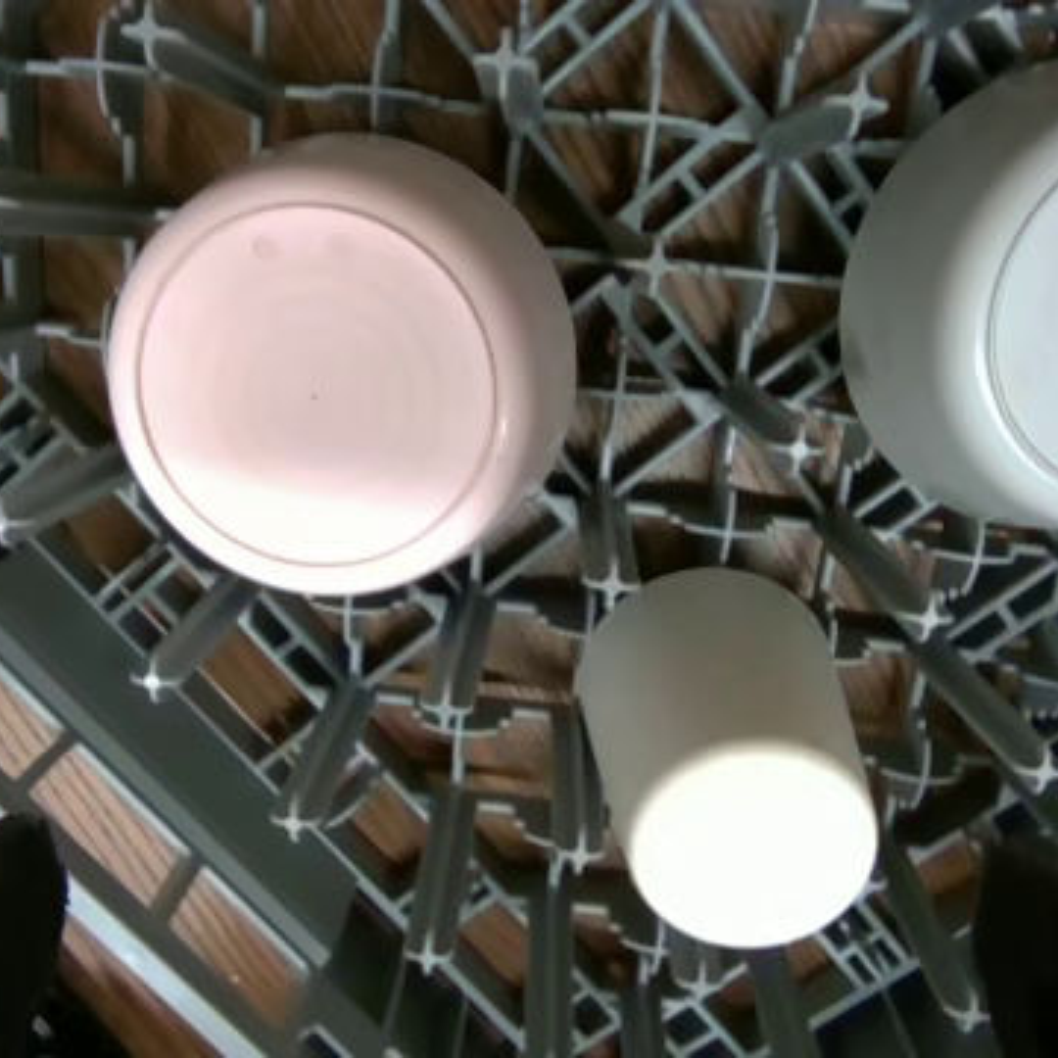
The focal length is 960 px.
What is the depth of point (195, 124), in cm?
27.8
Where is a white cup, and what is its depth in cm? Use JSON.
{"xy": [718, 724], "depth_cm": 21.3}
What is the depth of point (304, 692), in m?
0.32
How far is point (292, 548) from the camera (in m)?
0.22
